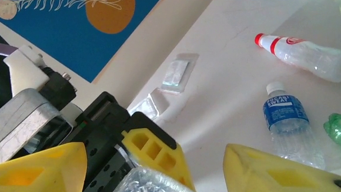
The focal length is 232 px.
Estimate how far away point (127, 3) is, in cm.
71.2
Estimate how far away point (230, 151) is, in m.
0.087
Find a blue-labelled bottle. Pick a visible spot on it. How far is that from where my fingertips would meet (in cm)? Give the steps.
Where the fingertips would meet: pixel (154, 154), depth: about 9.4 cm
Blue-labelled bottle: pixel (286, 119), depth: about 37.3 cm
Ahead = object depth - fingertip depth = 37.3 - 9.4 = 27.9 cm
Right of the fingertips: about 21.7 cm
Down from the fingertips: about 4.4 cm
Distance = sqrt(ahead^2 + right^2 + down^2) = sqrt(27.9^2 + 21.7^2 + 4.4^2) = 35.6 cm
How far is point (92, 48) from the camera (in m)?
0.703
